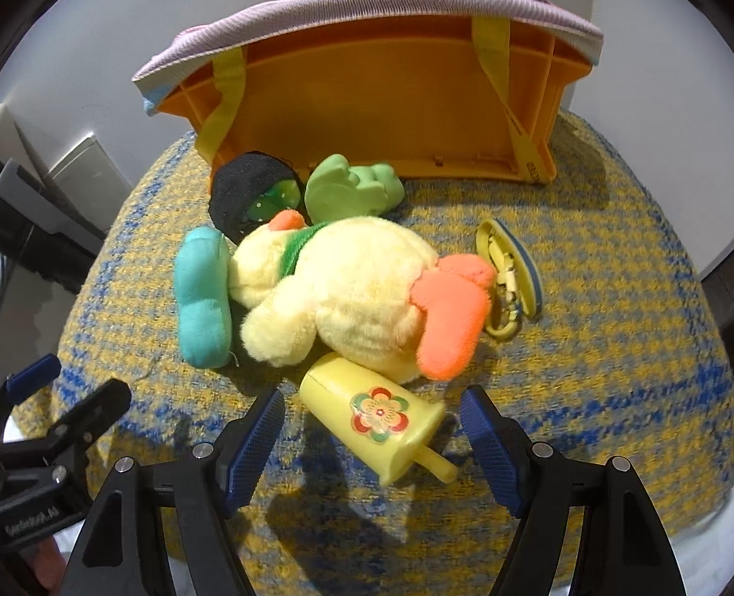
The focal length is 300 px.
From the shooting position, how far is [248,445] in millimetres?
77

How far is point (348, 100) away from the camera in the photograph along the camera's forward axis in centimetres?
15.9

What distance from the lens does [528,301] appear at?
0.455 ft

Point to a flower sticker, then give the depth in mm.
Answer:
[377,415], 102 mm

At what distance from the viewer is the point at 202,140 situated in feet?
0.527

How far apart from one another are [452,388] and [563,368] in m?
0.063

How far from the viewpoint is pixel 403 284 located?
0.357 ft

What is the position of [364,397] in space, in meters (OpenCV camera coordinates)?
(-0.001, 0.037, 0.107)

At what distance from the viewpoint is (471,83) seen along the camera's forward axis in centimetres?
14.1

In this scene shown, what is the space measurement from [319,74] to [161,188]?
0.778 feet

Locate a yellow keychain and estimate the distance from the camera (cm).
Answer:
(507, 276), 14.5 cm

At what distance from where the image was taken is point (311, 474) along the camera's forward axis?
124 mm

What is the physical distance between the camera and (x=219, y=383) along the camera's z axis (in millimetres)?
153

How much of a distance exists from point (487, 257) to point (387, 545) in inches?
6.40

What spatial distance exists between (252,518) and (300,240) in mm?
146

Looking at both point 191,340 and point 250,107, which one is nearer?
point 191,340

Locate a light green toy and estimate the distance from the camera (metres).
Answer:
(353, 184), 0.163 metres

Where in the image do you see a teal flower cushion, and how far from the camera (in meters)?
[203,295], 0.120 meters

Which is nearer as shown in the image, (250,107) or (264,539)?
(264,539)

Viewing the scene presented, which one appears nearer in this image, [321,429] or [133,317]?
[321,429]

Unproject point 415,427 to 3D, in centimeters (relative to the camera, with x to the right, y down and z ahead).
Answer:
(1.7, 4.6, 9.7)
